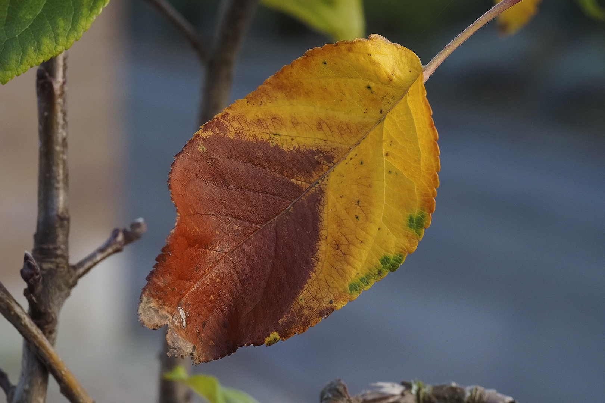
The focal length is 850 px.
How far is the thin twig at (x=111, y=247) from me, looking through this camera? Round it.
It's about 23 centimetres away.

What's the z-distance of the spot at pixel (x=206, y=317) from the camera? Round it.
The camera is 17 centimetres from the spot at pixel (x=206, y=317).

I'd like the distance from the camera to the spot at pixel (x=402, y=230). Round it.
Depth: 17 centimetres.

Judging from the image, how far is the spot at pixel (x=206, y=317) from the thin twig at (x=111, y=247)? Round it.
7 centimetres or so.

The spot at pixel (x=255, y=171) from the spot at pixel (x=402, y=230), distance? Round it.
I'd say 3 centimetres.

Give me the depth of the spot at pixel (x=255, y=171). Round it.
About 17 centimetres.

